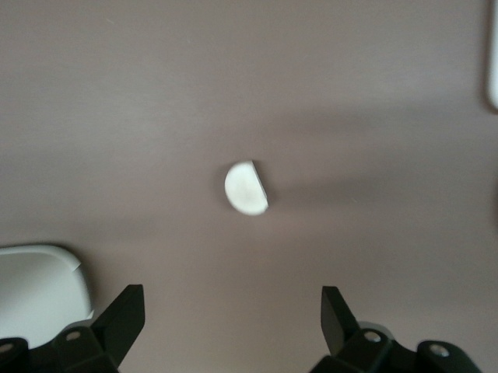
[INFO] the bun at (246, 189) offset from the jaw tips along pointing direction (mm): 199
